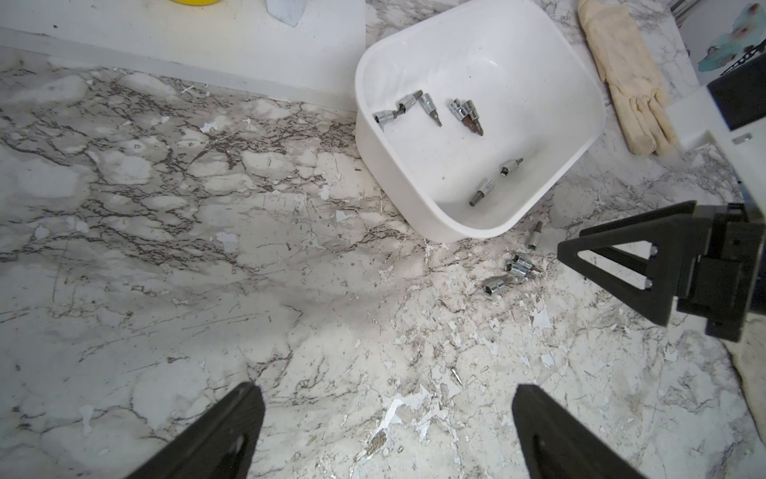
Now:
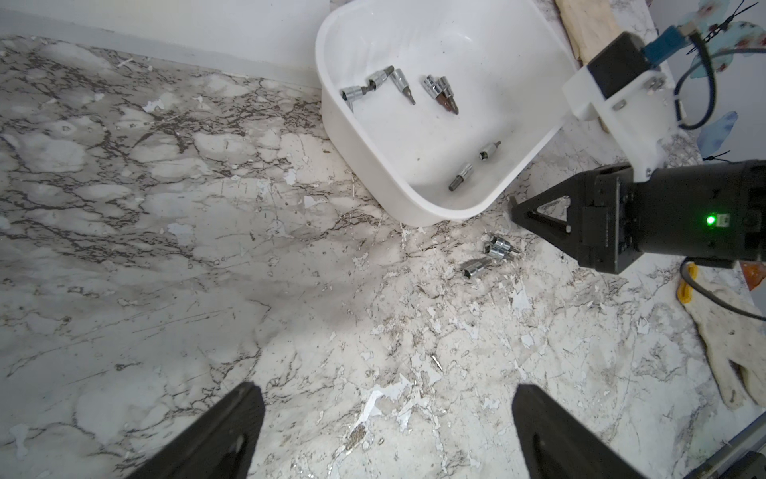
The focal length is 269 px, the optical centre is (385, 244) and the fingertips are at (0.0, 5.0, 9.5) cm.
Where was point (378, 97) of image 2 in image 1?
[407, 119]
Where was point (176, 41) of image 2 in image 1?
[232, 71]
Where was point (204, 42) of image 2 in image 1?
[255, 71]
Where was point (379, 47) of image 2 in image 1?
[410, 73]
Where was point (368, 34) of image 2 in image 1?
[402, 62]
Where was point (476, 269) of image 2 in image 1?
[497, 287]
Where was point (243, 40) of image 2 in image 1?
[288, 69]
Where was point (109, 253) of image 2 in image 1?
[166, 257]
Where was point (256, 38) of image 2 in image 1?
[300, 66]
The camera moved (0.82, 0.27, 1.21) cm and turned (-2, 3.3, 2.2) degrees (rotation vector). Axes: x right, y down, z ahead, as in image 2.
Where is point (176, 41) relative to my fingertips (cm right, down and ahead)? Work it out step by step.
Match in image 1: (232, 71)
Lens distortion: small
Corrected for the turn = (232, 71) rotated by (2, -3.3, -2.2) degrees = (200, 57)
Shift in x = 200 - 176 = 24 px
Pixels from centre = 200 - 385 = -185 px
Depth = (focal length · move right - pixels from centre · move ahead) / shift = (269 · 0.82 - (-185) · 1.21) / 24 = (220.58 - (-223.85)) / 24 = 444.43 / 24 = 18.5 cm
Right of the camera ≈ -14.5 cm
Down from the camera ≈ -13.1 cm
From the fingertips = (right, down, depth) - fingertips = (-14.5, -13.1, 18.5) - (0.0, 5.0, 9.5) = (-14.5, -18.1, 9.0) cm
Would the fingertips close on that exact spot? no
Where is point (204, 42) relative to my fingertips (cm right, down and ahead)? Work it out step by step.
Match in image 1: (255, 71)
Lens distortion: small
Corrected for the turn = (255, 71) rotated by (2, -3.3, -2.2) degrees = (225, 57)
Shift in x = 225 - 204 = 21 px
Pixels from centre = 225 - 385 = -160 px
Depth = (focal length · move right - pixels from centre · move ahead) / shift = (269 · 0.82 - (-160) · 1.21) / 21 = (220.58 - (-193.6)) / 21 = 414.18 / 21 = 19.7 cm
Right of the camera ≈ -13.3 cm
Down from the camera ≈ -13.9 cm
From the fingertips = (right, down, depth) - fingertips = (-13.3, -13.9, 19.7) - (0.0, 5.0, 9.5) = (-13.3, -18.9, 10.2) cm
Would the fingertips close on that exact spot? no
